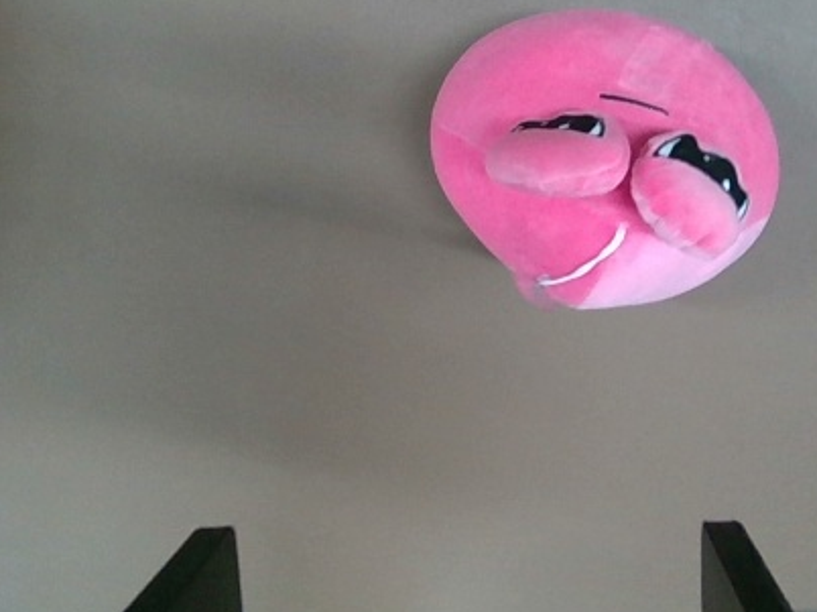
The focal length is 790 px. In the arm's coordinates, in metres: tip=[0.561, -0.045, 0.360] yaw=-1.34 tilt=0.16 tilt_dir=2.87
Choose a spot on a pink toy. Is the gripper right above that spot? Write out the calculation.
Pink toy: at (606, 155)
Going straight down, the gripper lands at: (532, 251)
Offset right in the picture ≈ 0.033 m
Offset up in the picture ≈ 0.055 m
Picture right, in the arm's axes = (cos(yaw), sin(yaw)) = (cos(-1.34), sin(-1.34)) = (0.229, -0.973)
Picture up, in the arm's axes = (-sin(yaw), cos(yaw)) = (0.973, 0.229)
Move = offset right * picture right + offset up * picture up = 0.033 * (0.229, -0.973) + 0.055 * (0.973, 0.229) = (0.061, -0.020) m
Goal = tip + move = (0.561, -0.045) + (0.061, -0.020) = (0.622, -0.065) m
Length of the move = sqrt(0.061^2 + (-0.020)^2) = 0.064 m
Lined up (within 0.02 m)? 0.064 >= 0.02, so no
